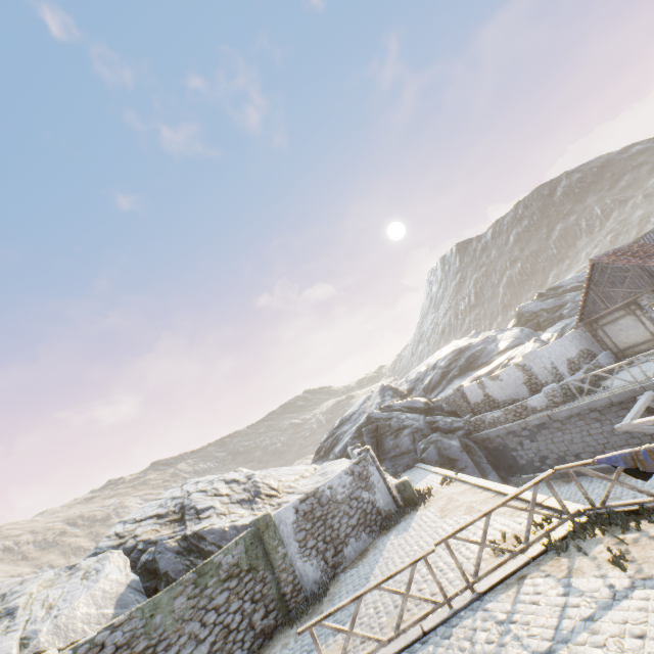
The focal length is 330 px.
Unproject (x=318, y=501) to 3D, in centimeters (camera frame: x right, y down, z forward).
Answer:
(-35, 711, 1335)

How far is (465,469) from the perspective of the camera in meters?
20.9

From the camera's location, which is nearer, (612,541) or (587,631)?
(587,631)

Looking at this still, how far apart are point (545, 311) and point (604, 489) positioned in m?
26.8

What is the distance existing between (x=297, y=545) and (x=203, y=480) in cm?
1436

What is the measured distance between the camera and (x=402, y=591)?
726 centimetres

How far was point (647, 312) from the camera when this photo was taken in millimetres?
18031

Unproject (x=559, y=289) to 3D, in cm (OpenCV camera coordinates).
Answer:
(2702, -433, 3800)

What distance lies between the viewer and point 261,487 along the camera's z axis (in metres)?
20.0

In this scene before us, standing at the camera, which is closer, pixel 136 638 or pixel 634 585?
pixel 634 585

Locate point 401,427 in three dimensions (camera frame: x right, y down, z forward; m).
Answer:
(5.49, 7.46, 24.25)

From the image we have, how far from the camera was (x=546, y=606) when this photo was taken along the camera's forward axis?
5.97 meters

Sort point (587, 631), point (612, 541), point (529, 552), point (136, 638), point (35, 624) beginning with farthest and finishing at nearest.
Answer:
point (35, 624) → point (136, 638) → point (529, 552) → point (612, 541) → point (587, 631)

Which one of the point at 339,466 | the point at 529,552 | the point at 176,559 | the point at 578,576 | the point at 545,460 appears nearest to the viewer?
the point at 578,576

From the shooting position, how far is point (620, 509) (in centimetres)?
716

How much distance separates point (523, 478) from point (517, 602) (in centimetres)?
1578

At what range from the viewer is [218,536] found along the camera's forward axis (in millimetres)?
13148

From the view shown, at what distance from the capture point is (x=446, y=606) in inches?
288

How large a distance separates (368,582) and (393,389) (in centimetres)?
2499

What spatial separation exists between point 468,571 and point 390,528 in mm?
6217

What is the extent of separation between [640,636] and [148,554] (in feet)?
52.8

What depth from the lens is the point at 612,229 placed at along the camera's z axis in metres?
77.0

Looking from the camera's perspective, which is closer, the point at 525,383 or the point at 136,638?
the point at 136,638
